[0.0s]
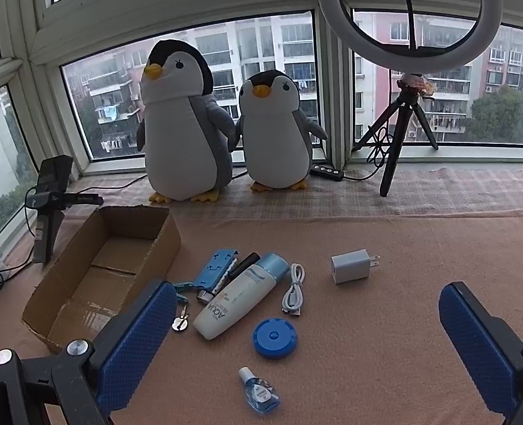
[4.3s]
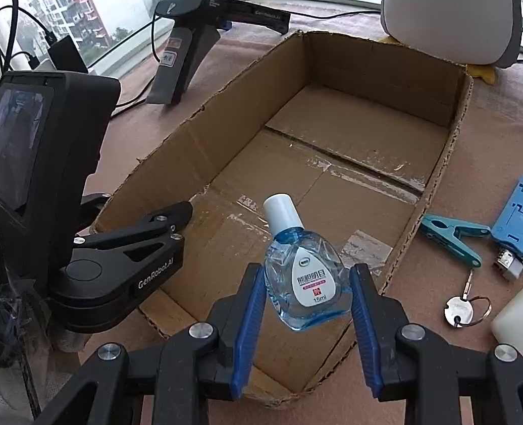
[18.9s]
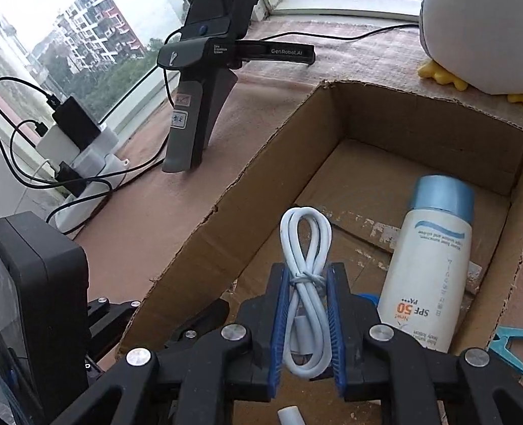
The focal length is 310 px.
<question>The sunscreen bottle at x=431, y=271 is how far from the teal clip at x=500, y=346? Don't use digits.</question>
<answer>seven centimetres</answer>
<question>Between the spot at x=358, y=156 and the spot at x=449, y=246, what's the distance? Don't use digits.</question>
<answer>twelve centimetres</answer>
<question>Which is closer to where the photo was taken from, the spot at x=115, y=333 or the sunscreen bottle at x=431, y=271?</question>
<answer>the sunscreen bottle at x=431, y=271</answer>
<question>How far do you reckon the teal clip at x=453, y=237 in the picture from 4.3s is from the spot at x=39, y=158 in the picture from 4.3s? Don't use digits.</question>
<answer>twenty-three centimetres</answer>
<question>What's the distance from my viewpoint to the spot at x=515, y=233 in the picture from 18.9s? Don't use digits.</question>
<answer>thirteen centimetres</answer>
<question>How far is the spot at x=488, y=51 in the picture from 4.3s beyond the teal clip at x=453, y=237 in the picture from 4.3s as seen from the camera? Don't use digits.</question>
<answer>six centimetres</answer>
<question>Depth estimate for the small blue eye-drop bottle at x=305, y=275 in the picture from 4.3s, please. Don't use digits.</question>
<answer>eleven centimetres</answer>
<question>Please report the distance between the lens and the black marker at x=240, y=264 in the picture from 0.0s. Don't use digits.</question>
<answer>forty-three centimetres</answer>
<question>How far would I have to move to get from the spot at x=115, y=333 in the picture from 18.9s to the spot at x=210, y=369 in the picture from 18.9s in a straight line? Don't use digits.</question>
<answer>fifteen centimetres</answer>
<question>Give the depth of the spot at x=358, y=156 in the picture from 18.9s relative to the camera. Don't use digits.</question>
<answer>twenty-four centimetres</answer>
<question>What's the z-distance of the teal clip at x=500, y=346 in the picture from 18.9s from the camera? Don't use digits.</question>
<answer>thirteen centimetres</answer>
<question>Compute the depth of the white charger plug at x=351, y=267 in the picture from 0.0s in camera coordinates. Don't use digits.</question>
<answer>thirty-seven centimetres</answer>
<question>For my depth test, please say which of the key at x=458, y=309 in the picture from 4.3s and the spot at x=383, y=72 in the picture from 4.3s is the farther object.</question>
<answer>the spot at x=383, y=72 in the picture from 4.3s</answer>
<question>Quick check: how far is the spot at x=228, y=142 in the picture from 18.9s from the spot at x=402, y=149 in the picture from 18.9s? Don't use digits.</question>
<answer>eighteen centimetres</answer>
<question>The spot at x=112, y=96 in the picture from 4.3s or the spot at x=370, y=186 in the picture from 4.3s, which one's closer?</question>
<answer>the spot at x=112, y=96 in the picture from 4.3s</answer>
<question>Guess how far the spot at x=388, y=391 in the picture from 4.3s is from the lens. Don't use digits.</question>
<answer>six centimetres</answer>
